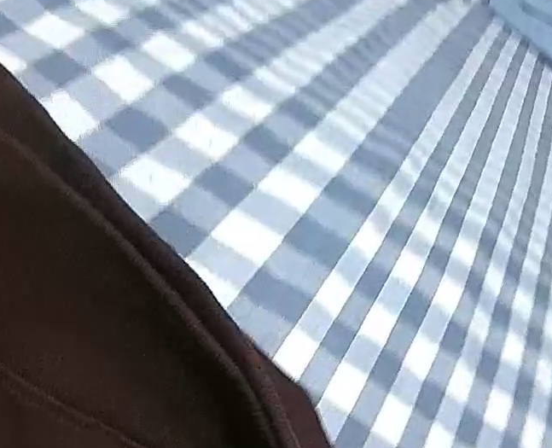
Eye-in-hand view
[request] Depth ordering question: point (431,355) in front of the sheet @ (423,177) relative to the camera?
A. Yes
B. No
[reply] A.
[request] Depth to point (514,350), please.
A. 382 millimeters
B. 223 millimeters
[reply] A.
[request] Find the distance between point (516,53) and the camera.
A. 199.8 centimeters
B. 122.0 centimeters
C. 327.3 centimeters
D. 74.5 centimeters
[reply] D.
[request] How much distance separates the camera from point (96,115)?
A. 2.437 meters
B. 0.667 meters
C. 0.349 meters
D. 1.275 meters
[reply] C.
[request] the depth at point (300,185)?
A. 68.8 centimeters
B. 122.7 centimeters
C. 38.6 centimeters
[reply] C.
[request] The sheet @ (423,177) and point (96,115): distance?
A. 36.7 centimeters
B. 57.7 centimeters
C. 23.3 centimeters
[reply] C.
